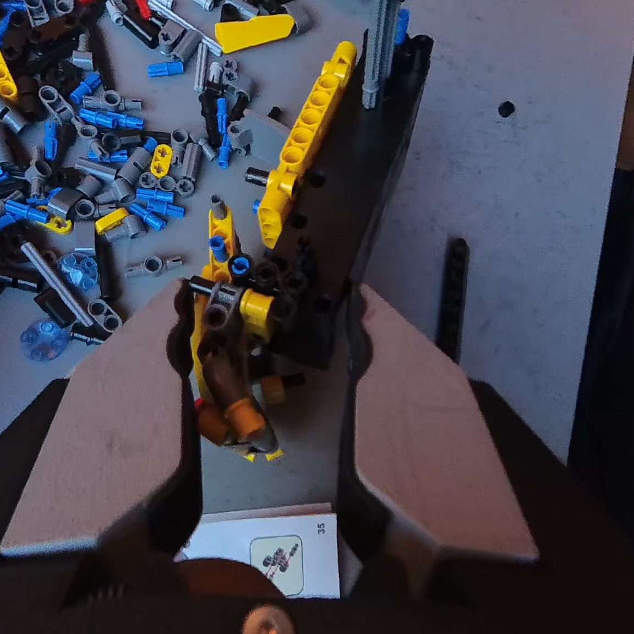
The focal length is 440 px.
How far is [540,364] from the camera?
23.9 centimetres

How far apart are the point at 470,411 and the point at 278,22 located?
212 mm

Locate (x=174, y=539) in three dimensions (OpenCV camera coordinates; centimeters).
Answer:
(-2.4, 3.7, 7.1)

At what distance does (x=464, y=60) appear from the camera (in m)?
0.261

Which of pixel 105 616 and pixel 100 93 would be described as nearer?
pixel 105 616

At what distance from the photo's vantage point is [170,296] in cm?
11.6

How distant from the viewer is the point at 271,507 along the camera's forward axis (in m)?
0.182

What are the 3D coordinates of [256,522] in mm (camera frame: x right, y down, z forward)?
(-26, 84, 177)

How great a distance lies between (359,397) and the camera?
8.9cm

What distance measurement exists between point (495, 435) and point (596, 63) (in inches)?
12.04

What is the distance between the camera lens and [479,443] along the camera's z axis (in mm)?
81

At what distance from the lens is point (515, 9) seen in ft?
0.924

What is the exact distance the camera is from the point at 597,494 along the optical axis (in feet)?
1.053

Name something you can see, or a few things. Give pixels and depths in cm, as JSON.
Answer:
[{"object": "instruction booklet", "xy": [275, 552], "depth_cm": 17.7}, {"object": "grey table", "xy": [516, 198], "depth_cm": 25.5}, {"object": "yellow beam", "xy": [307, 135], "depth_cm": 14.1}, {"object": "thin grey axle", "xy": [377, 49], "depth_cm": 13.4}]

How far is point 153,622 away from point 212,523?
13.4 cm

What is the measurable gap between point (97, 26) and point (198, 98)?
0.185ft
